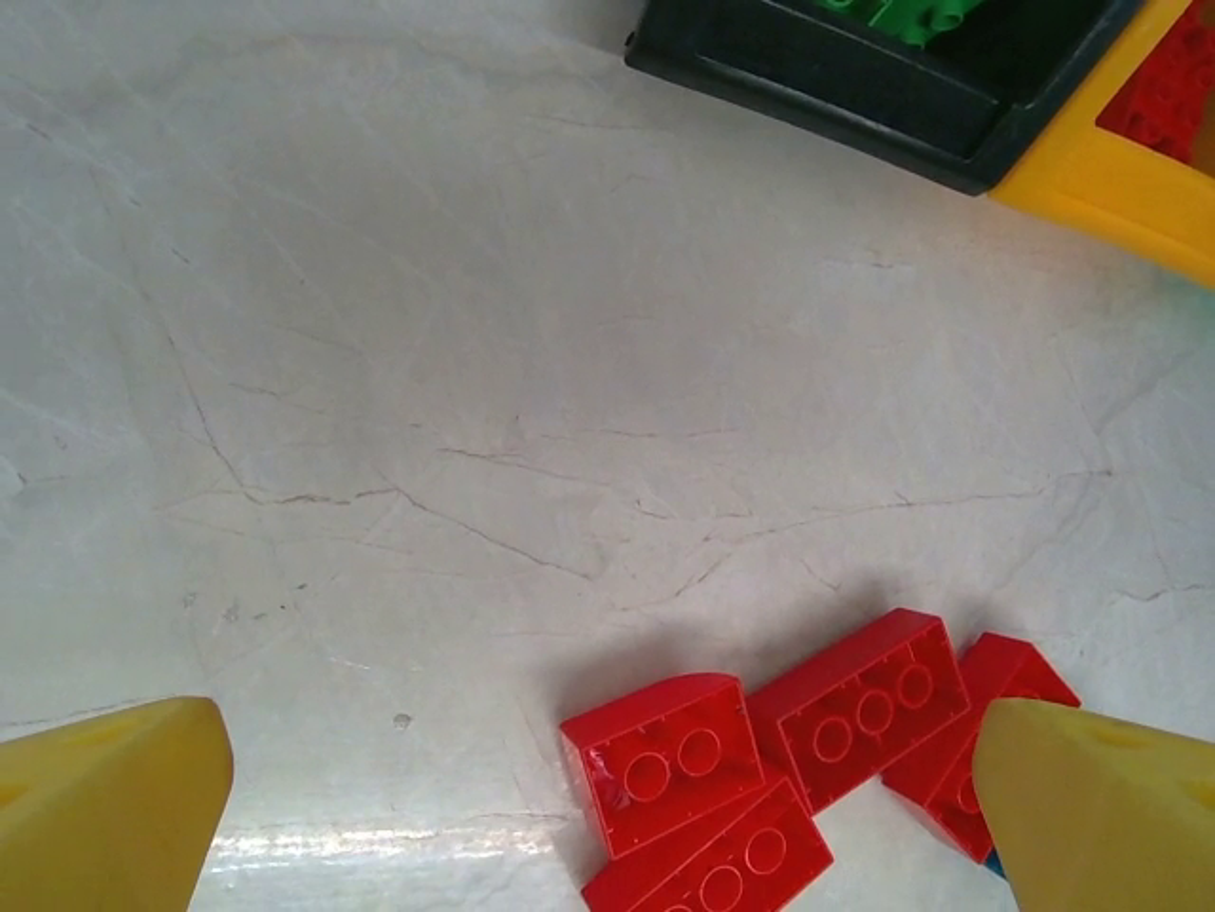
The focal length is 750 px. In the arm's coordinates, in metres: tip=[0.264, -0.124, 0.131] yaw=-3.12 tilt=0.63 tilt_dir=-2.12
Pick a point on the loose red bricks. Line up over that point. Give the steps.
Loose red bricks: at (769, 747)
Where the gripper would land: (445, 616)
Error right in the image ≈ 0.088 m
Error up in the image ≈ -0.039 m
Image right, in the arm's axes = (cos(yaw), sin(yaw)) = (cos(-3.12), sin(-3.12)) = (-1.000, -0.022)
Image up, in the arm's axes = (-sin(yaw), cos(yaw)) = (0.022, -1.000)
Move = error right × image right + error up × image up = 0.088 × (-1.000, -0.022) + (-0.039) × (0.022, -1.000) = (-0.089, 0.037) m
Goal = tip + move = (0.264, -0.124) + (-0.089, 0.037) = (0.175, -0.087) m
Distance to move = √((-0.089)² + 0.037²) = 0.096 m
Lined up to begin with (within 0.02 m)? 0.096 ≥ 0.02, so no
